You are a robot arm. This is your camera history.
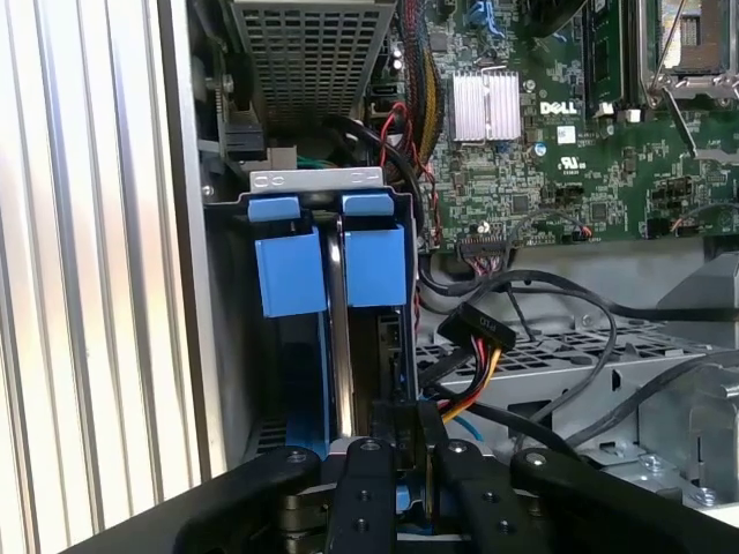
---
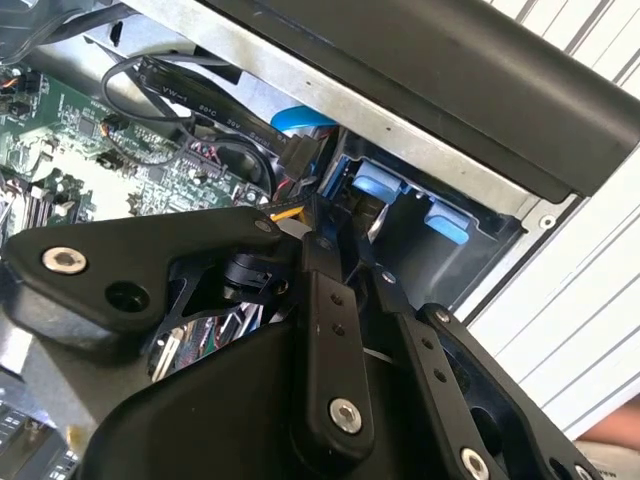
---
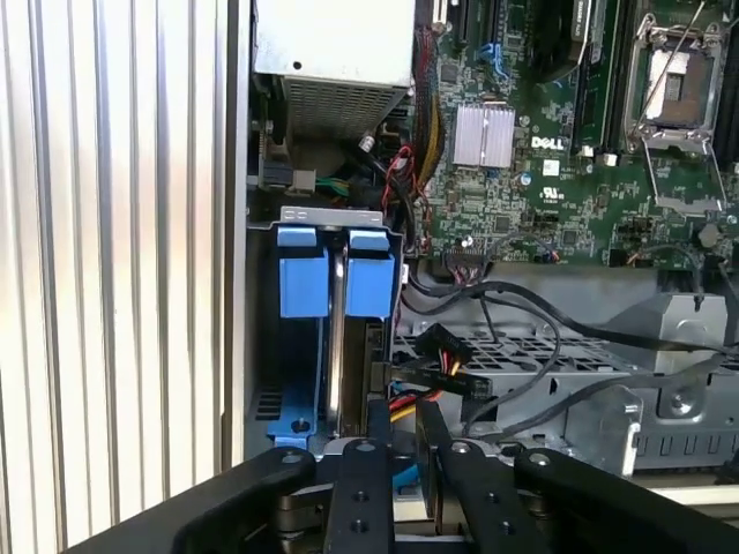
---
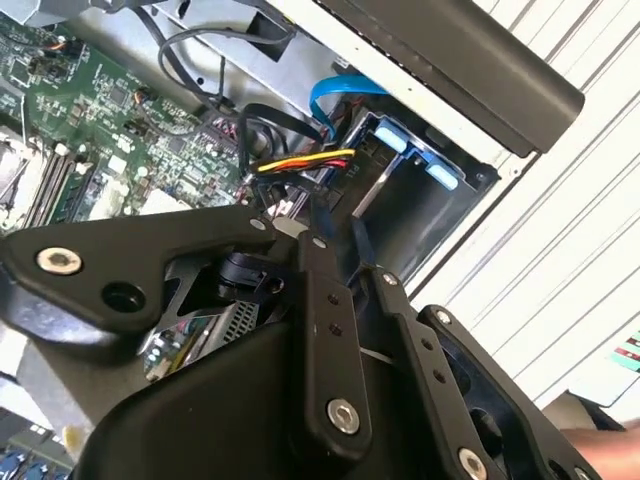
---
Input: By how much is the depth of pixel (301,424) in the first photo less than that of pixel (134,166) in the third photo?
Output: 3.6 inches
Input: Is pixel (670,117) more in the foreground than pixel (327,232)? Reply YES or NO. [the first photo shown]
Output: NO
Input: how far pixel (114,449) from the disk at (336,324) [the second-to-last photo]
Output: ~10.4 inches
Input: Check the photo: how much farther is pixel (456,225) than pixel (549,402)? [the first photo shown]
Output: ~2.7 inches
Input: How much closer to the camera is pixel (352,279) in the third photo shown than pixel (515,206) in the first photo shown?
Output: 3.9 inches
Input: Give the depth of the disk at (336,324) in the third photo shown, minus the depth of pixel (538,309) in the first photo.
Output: -4.3 inches
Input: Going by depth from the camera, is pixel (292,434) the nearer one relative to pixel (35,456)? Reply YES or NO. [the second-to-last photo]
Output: YES
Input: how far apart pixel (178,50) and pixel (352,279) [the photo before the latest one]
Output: ~9.3 inches
